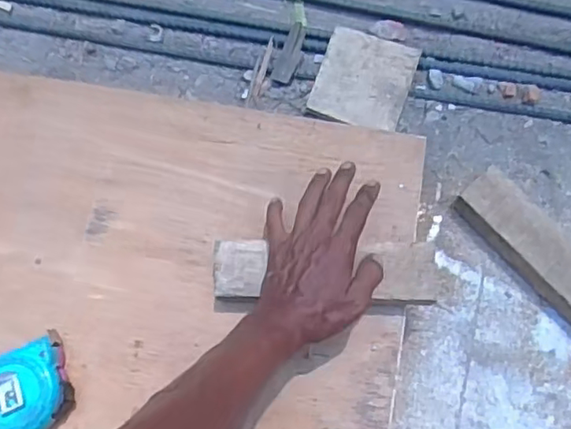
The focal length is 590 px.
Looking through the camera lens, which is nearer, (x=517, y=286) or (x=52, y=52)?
(x=517, y=286)

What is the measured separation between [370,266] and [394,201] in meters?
0.12

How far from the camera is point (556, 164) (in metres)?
0.67

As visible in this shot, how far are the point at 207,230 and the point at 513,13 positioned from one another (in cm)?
46.6

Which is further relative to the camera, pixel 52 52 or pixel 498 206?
pixel 52 52

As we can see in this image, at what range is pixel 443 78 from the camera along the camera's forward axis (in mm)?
703

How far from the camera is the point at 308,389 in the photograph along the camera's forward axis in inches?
21.52

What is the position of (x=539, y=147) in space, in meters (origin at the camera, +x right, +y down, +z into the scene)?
(0.293, -0.078, 0.674)

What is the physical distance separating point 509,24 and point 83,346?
60.8cm

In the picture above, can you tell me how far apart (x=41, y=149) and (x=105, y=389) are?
0.26m

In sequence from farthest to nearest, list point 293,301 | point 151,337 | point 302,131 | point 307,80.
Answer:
1. point 307,80
2. point 302,131
3. point 151,337
4. point 293,301

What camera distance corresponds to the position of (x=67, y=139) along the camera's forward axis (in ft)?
2.04

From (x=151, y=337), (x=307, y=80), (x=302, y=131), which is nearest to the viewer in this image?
(x=151, y=337)

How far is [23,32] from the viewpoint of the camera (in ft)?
2.45

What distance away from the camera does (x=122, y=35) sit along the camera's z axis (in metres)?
0.74

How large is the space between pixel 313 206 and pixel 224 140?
148 millimetres

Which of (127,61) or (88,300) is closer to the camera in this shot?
(88,300)

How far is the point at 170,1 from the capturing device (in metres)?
0.76

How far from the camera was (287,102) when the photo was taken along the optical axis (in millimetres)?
704

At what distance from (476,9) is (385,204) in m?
0.31

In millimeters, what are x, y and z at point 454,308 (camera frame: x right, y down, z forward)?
(182, 101, 630)

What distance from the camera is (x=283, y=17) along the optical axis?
2.423 feet

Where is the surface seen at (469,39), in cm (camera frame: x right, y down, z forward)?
(22.5, -21.3, 71.5)
